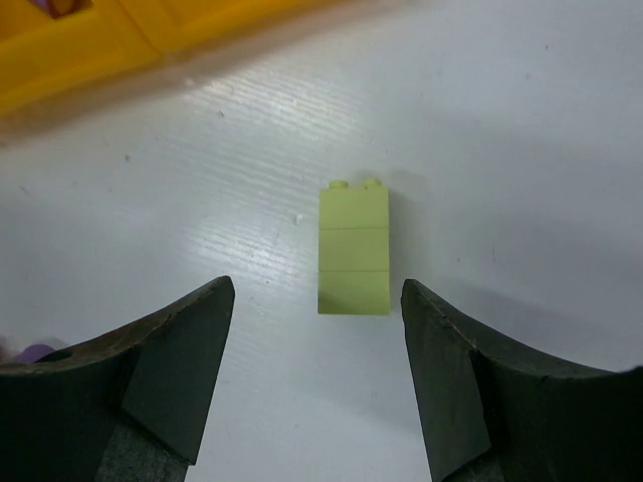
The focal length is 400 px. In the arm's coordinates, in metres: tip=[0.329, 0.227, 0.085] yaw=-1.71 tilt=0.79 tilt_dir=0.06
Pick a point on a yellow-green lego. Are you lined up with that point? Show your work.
Yellow-green lego: pixel (354, 211)
Where the gripper would land if lowered vertically: (330, 274)
Error right in the picture ≈ 0.009 m
Error up in the picture ≈ 0.028 m
Picture right, in the arm's axes = (cos(yaw), sin(yaw)) = (cos(-1.71), sin(-1.71)) = (-0.139, -0.990)
Picture up, in the arm's axes = (-sin(yaw), cos(yaw)) = (0.990, -0.139)
Move = error right * picture right + error up * picture up = 0.009 * (-0.139, -0.990) + 0.028 * (0.990, -0.139) = (0.026, -0.013) m
Target = tip + move = (0.329, 0.227) + (0.026, -0.013) = (0.355, 0.214) m
Length of the move = sqrt(0.026^2 + (-0.013)^2) = 0.029 m
Lined up (within 0.02 m)? 0.029 >= 0.02, so no
